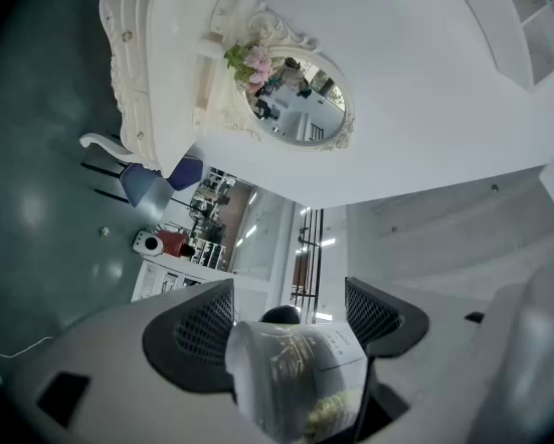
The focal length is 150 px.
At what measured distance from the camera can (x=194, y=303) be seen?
0.059m

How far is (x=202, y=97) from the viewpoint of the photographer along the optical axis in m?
0.587

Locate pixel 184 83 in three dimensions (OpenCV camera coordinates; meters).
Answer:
(-0.384, -0.539, 0.417)

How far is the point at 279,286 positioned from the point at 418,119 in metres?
3.095

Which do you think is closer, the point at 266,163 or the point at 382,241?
the point at 266,163

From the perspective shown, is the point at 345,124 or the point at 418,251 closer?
the point at 345,124

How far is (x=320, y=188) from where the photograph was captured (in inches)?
49.11

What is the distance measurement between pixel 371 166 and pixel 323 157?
350 millimetres

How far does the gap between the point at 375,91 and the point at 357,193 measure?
0.867 meters

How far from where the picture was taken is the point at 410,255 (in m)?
3.257

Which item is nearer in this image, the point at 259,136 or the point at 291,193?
the point at 259,136

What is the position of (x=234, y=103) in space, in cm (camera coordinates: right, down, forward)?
(-23.4, -61.7, 65.4)

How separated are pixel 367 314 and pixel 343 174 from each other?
1.119 meters

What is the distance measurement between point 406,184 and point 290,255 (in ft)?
8.340

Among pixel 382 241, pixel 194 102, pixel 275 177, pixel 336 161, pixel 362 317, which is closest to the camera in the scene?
pixel 362 317

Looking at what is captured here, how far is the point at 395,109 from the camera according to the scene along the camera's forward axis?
50.2 cm

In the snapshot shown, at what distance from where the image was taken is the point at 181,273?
7.477 feet

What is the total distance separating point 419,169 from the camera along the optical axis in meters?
0.788

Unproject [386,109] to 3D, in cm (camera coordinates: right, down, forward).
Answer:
(53.3, -54.8, 51.8)

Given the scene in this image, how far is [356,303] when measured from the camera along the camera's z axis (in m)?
0.076

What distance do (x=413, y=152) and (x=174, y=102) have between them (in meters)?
1.307

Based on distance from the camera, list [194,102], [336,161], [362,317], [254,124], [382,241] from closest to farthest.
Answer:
[362,317] → [194,102] → [254,124] → [336,161] → [382,241]

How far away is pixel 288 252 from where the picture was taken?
10.470ft
